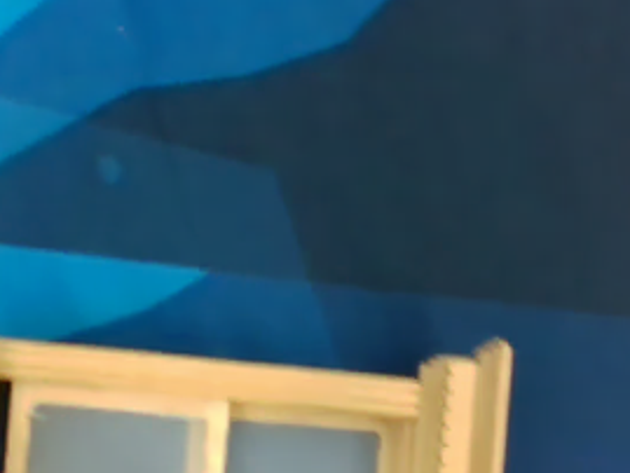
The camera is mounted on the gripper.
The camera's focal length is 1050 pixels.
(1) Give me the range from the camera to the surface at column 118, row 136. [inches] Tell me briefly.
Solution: I'd estimate 11.4 inches.
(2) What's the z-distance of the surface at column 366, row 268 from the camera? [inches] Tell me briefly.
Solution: I'd estimate 11.7 inches.
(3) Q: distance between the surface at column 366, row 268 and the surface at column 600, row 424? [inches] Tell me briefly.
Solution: ~3.2 inches
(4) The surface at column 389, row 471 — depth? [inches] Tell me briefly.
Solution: The surface at column 389, row 471 sits about 11.5 inches away.
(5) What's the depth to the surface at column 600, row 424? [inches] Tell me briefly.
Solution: 12.0 inches, roughly.
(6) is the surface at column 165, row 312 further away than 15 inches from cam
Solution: no
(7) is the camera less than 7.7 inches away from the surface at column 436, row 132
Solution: no
